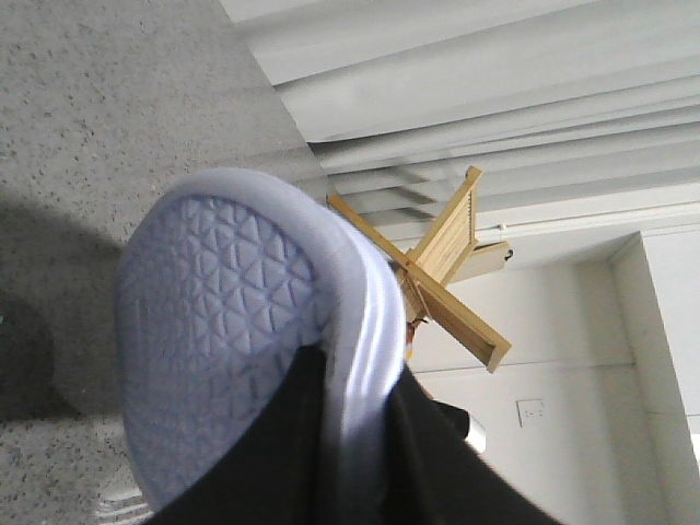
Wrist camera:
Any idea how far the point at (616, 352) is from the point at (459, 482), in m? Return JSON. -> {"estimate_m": 1.89}
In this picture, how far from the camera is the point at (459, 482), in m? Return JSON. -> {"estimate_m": 0.07}
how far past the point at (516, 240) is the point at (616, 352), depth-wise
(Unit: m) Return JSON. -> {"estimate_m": 0.27}
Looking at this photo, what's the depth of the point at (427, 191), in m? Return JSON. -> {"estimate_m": 1.12}
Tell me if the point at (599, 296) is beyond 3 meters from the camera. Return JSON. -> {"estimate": false}
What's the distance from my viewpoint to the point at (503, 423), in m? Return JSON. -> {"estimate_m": 1.77}
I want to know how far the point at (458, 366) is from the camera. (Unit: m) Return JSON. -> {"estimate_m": 1.83}
